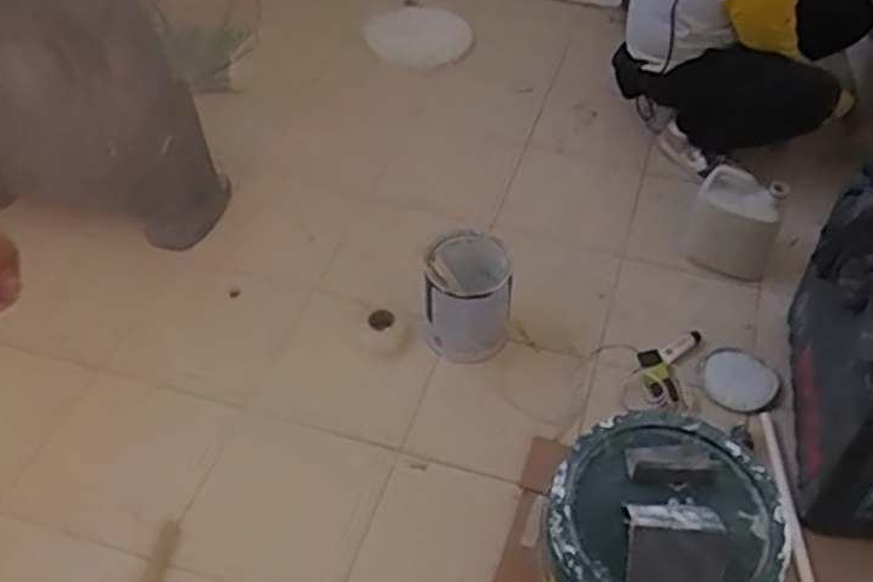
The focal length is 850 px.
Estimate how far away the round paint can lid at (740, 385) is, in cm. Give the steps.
Edges: (701, 380), (780, 381)
True span ≈ 15.8 cm
Span in the image = √((780 − 701)² + (381 − 380)²) = 79 px
Distance = focal length × true span ÷ span in the image = 850 × 15.8 ÷ 79 = 170.0 cm
